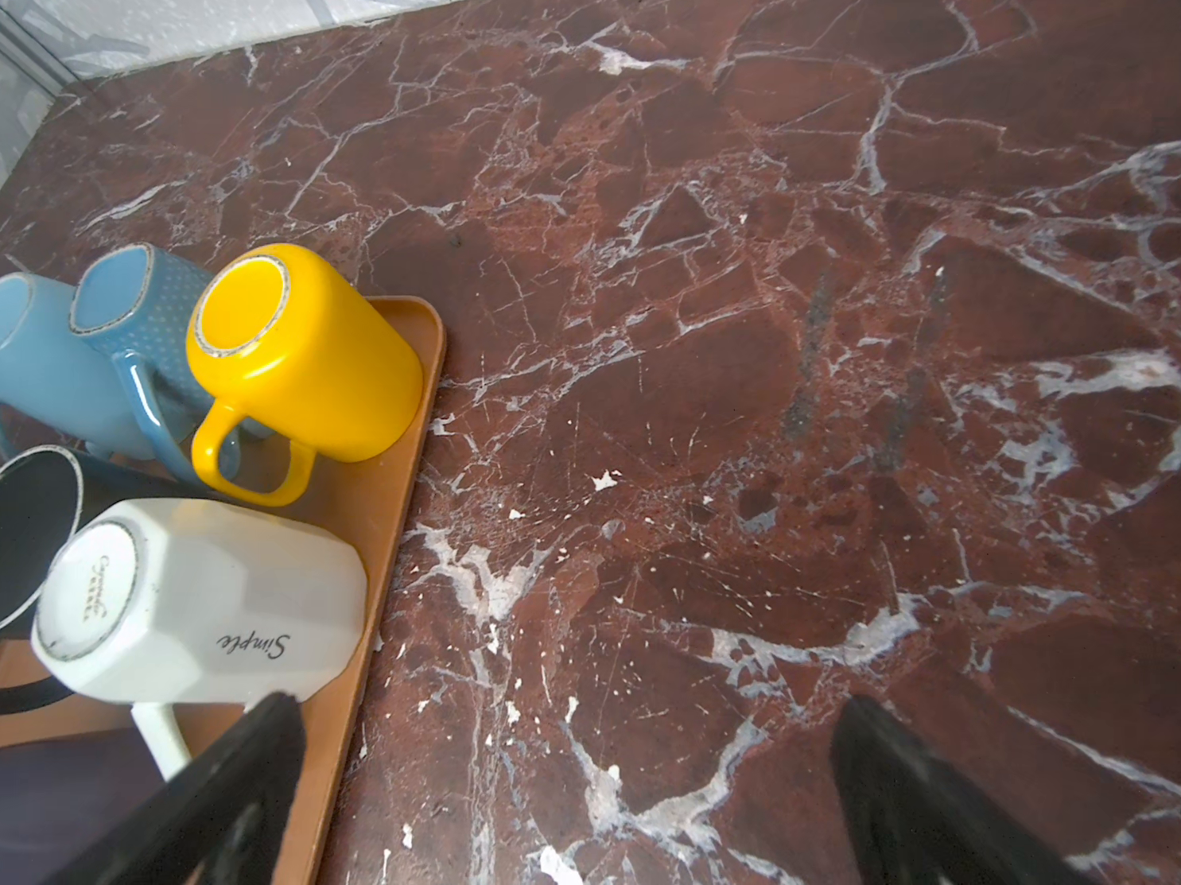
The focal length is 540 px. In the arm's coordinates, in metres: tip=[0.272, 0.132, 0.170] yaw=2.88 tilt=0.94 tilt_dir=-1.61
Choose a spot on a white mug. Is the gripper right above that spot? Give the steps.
White mug: pixel (200, 601)
Spot straight below the gripper: (659, 695)
Offset right in the image ≈ -0.156 m
Offset up in the image ≈ 0.032 m
Image right, in the arm's axes = (cos(yaw), sin(yaw)) = (cos(2.88), sin(2.88)) = (-0.966, 0.259)
Image up, in the arm's axes = (-sin(yaw), cos(yaw)) = (-0.259, -0.966)
Move = offset right × image right + offset up × image up = -0.156 × (-0.966, 0.259) + 0.032 × (-0.259, -0.966) = (0.142, -0.071) m
Goal = tip + move = (0.272, 0.132) + (0.142, -0.071) = (0.414, 0.061) m
Length of the move = √(0.142² + (-0.071)²) = 0.159 m
Lined up (within 0.02 m)? 0.159 ≥ 0.02, so no
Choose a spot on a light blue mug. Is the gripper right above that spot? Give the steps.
Light blue mug: pixel (25, 366)
Spot straight below the gripper: (659, 695)
Offset right in the image ≈ -0.314 m
Offset up in the image ≈ 0.151 m
Image right, in the arm's axes = (cos(yaw), sin(yaw)) = (cos(2.88), sin(2.88)) = (-0.966, 0.259)
Image up, in the arm's axes = (-sin(yaw), cos(yaw)) = (-0.259, -0.966)
Move = offset right × image right + offset up × image up = -0.314 × (-0.966, 0.259) + 0.151 × (-0.259, -0.966) = (0.264, -0.227) m
Goal = tip + move = (0.272, 0.132) + (0.264, -0.227) = (0.536, -0.095) m
Length of the move = √(0.264² + (-0.227)²) = 0.348 m
Lined up (within 0.02 m)? 0.348 ≥ 0.02, so no
